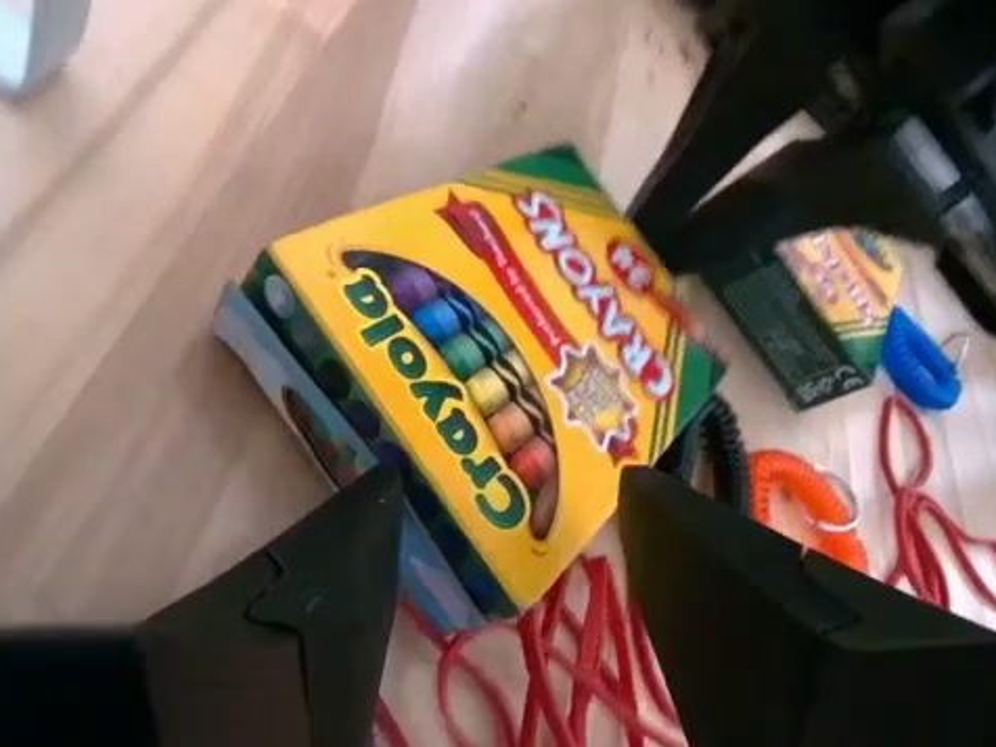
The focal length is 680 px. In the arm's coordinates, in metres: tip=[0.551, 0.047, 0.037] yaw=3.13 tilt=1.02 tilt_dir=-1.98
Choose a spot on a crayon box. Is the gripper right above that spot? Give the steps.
Crayon box: at (469, 306)
Going straight down, the gripper lands at: (512, 502)
Gap right in the image: about -0.009 m
Gap up in the image: about 0.035 m
Image right, in the arm's axes = (cos(yaw), sin(yaw)) = (cos(3.13), sin(3.13)) = (-1.000, 0.012)
Image up, in the arm's axes = (-sin(yaw), cos(yaw)) = (-0.012, -1.000)
Move = gap right * image right + gap up * image up = -0.009 * (-1.000, 0.012) + 0.035 * (-0.012, -1.000) = (0.009, -0.035) m
New position = tip + move = (0.551, 0.047) + (0.009, -0.035) = (0.560, 0.012) m
Distance to move = sqrt(0.009^2 + (-0.035)^2) = 0.036 m
Lined up (within 0.02 m)? 0.036 >= 0.02, so no
